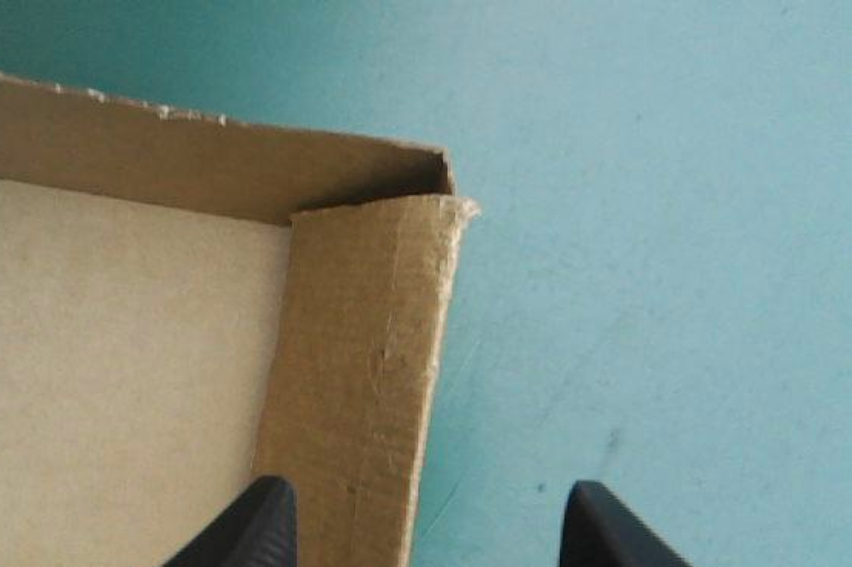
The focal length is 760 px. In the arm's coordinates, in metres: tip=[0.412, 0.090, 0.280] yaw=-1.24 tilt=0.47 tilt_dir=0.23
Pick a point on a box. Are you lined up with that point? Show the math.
Box: pixel (188, 303)
Going straight down, the gripper lands at: (398, 460)
Gap right in the picture: about -0.088 m
Gap up in the picture: about 0.063 m
Picture right, in the arm's axes = (cos(yaw), sin(yaw)) = (cos(-1.24), sin(-1.24)) = (0.325, -0.946)
Picture up, in the arm's axes = (-sin(yaw), cos(yaw)) = (0.946, 0.325)
Move = gap right * picture right + gap up * picture up = -0.088 * (0.325, -0.946) + 0.063 * (0.946, 0.325) = (0.031, 0.104) m
New position = tip + move = (0.412, 0.090) + (0.031, 0.104) = (0.443, 0.194) m
Distance to move = sqrt(0.031^2 + 0.104^2) = 0.109 m
Lined up (within 0.02 m)? 0.109 >= 0.02, so no
